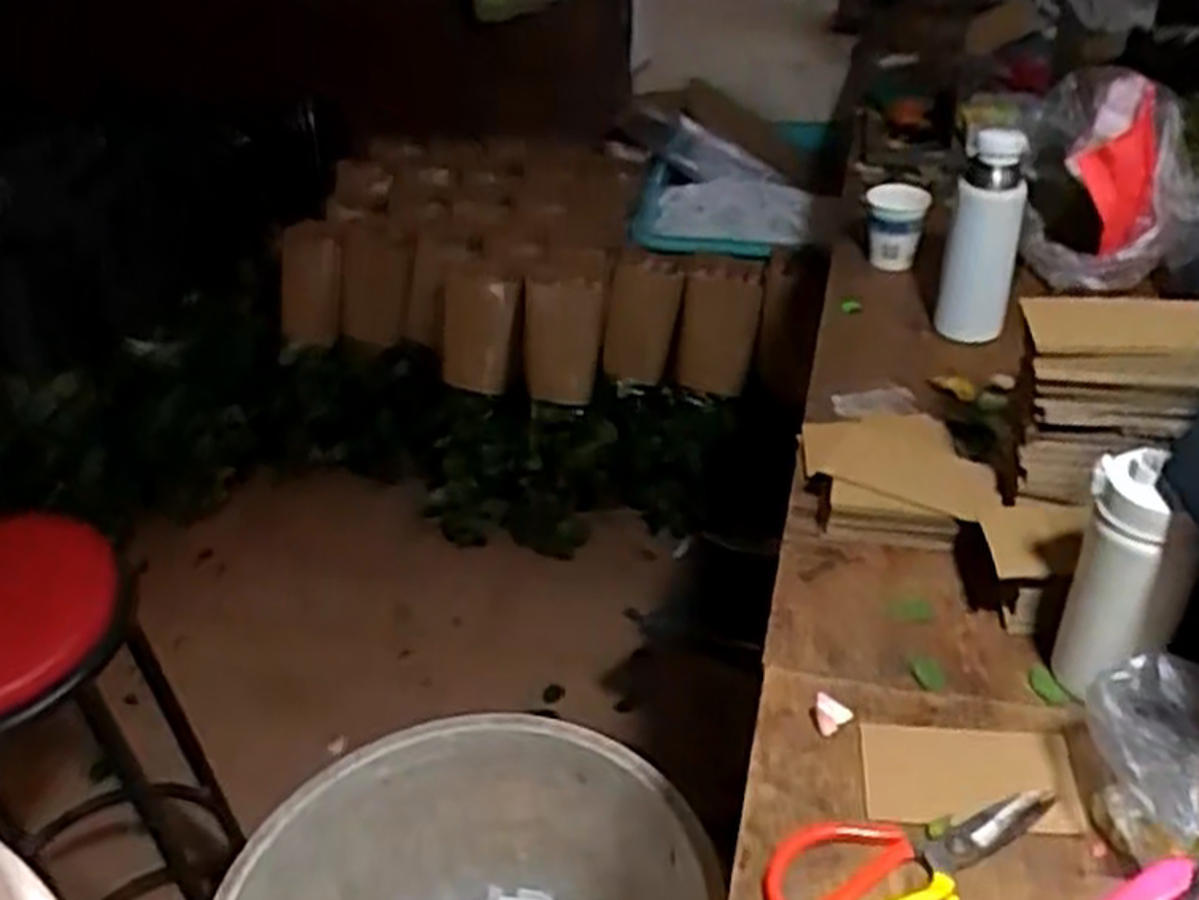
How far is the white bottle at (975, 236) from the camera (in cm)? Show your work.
Opposite edges: (1002, 127), (964, 344)
Physical size ≈ 23.2 cm
Apparent size = √((1002 − 964)² + (344 − 127)²) = 220 px
Focal length ≈ 1090 px
Distance from the camera = focal length × physical size ÷ apparent size = 1090 × 23.2 ÷ 220 = 114.9 cm
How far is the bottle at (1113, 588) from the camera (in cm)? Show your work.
Opposite edges: (1137, 447), (1080, 699)
Physical size ≈ 17.6 cm
Apparent size = √((1137 − 1080)² + (699 − 447)²) = 258 px
Distance from the camera = focal length × physical size ÷ apparent size = 1090 × 17.6 ÷ 258 = 74.4 cm
